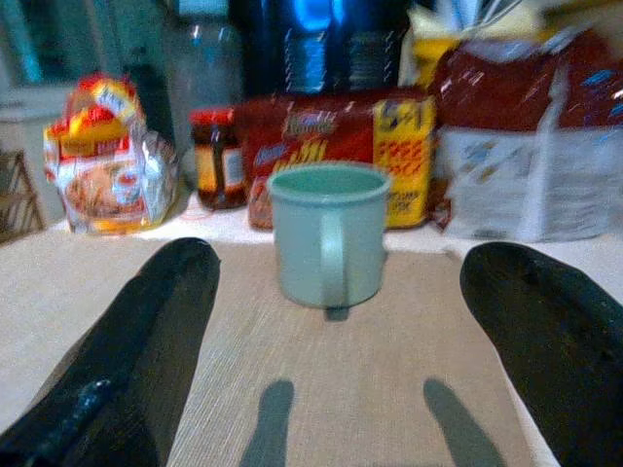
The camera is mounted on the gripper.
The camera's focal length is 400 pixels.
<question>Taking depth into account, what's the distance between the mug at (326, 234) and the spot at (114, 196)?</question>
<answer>about 24.8 centimetres</answer>
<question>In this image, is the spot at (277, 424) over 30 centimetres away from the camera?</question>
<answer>no</answer>
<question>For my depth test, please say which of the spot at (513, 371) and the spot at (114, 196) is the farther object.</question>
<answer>the spot at (114, 196)</answer>
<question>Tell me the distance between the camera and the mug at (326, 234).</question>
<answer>about 23.8 centimetres</answer>
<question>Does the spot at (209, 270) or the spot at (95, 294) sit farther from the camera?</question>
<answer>the spot at (95, 294)</answer>
